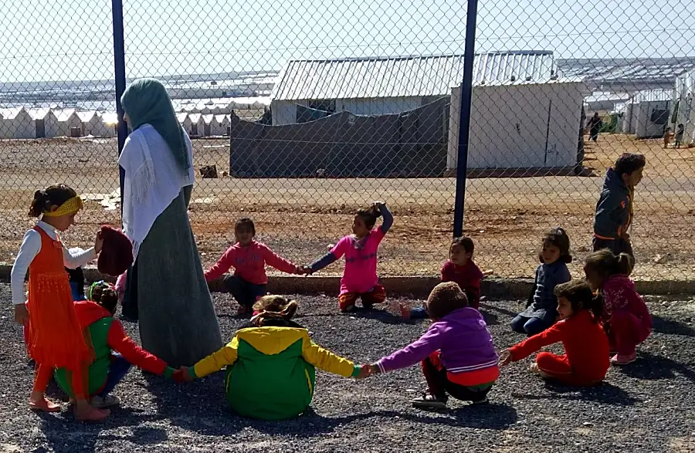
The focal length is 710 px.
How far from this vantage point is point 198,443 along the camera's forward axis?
3.31 meters

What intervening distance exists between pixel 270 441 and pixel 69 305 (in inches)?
50.1

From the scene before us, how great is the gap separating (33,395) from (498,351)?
298 centimetres

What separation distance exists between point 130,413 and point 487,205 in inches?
406

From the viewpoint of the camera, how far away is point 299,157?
22094 mm

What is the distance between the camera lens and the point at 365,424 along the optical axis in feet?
11.7

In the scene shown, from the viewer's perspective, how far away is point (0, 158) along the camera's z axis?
28.3 m

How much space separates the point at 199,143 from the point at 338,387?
37.0 metres

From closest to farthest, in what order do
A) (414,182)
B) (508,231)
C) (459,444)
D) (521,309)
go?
1. (459,444)
2. (521,309)
3. (508,231)
4. (414,182)

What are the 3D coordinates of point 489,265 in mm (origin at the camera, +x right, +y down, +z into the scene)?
(1513, 410, 7555)

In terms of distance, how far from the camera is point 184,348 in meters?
4.28

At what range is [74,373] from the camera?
12.0 ft

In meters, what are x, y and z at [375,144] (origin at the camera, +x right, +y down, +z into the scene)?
(0.80, -2.33, 20.22)

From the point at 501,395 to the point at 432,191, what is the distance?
12004mm

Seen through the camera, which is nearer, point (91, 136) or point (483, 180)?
point (483, 180)

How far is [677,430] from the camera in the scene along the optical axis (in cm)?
354

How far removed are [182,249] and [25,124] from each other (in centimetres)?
4692

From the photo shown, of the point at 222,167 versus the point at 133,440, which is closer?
the point at 133,440

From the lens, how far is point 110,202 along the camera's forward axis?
44.9 ft

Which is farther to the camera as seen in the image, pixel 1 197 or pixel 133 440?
pixel 1 197

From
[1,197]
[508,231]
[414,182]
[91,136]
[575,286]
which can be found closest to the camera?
[575,286]

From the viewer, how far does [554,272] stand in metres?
5.27

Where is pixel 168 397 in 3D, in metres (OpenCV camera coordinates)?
(-1.00, 0.96, 3.99)
